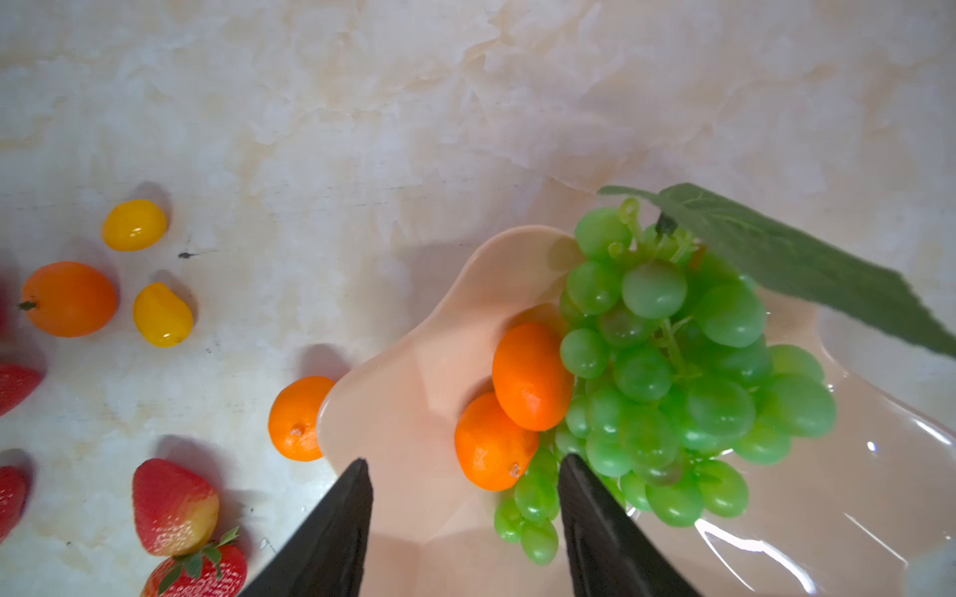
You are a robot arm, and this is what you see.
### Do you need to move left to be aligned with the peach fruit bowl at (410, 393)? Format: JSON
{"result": true}

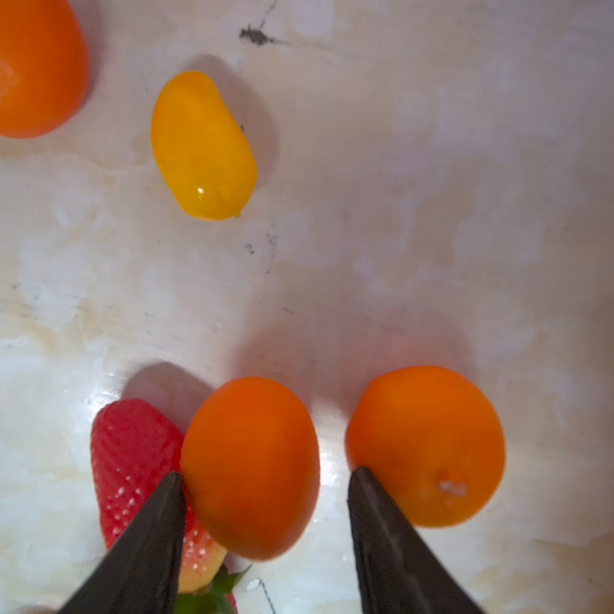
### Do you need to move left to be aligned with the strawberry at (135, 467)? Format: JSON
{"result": true}

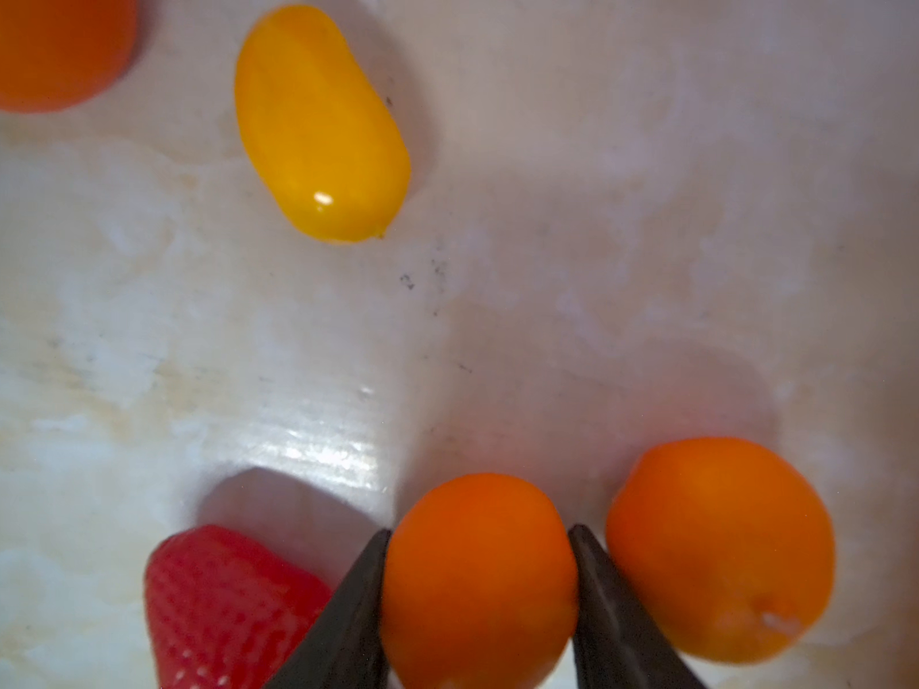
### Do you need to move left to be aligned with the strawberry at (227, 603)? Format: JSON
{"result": true}

